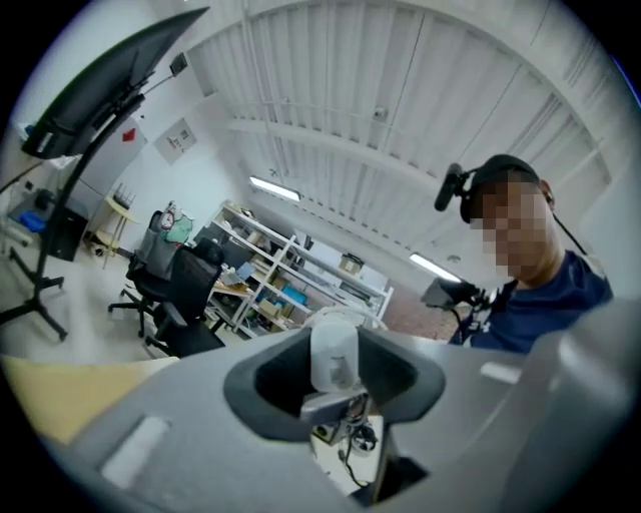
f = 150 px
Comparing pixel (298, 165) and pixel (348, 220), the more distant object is pixel (348, 220).
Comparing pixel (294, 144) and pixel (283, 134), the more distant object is pixel (294, 144).
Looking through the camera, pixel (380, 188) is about 1.98 m away.
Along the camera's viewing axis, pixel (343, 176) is 2.14 m out.
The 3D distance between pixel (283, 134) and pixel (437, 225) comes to 2.52 m.
